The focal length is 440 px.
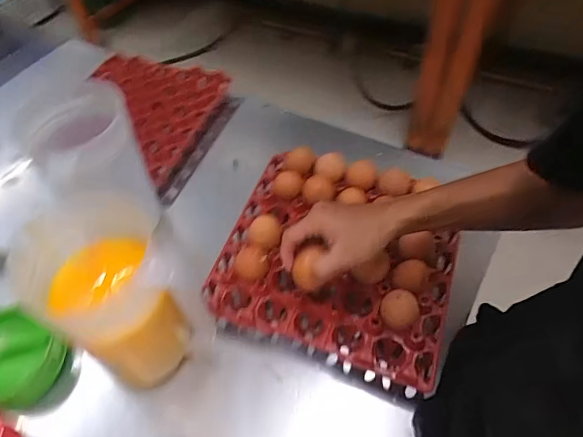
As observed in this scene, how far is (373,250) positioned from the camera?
454 millimetres

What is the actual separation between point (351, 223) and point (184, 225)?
0.996 ft

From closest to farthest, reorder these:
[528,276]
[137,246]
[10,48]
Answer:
[137,246] < [528,276] < [10,48]

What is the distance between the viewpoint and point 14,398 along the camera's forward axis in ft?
1.64

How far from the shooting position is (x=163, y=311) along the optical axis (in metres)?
0.44

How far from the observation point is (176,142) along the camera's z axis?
73.8cm

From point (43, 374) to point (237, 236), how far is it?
0.969ft

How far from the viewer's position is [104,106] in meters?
0.53

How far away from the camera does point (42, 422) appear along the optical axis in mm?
511

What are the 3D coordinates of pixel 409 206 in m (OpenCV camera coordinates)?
(0.119, -0.012, 0.462)

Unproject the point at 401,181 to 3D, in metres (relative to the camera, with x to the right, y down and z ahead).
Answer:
(0.160, -0.054, 0.665)

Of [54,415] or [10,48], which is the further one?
[10,48]

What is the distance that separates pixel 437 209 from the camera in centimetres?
45.9

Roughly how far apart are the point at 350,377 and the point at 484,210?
249 mm

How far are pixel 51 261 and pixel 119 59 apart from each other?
1.918ft

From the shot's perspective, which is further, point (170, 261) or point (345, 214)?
point (170, 261)

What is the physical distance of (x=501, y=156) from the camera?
1.88 m

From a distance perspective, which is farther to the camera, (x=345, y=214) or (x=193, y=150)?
(x=193, y=150)

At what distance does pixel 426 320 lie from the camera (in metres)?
0.54

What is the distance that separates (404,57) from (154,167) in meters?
2.37

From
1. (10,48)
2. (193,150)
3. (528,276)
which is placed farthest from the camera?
(10,48)

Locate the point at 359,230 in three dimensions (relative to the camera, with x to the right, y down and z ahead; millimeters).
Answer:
(67, 13, 451)

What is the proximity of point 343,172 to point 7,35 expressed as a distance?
0.99 meters
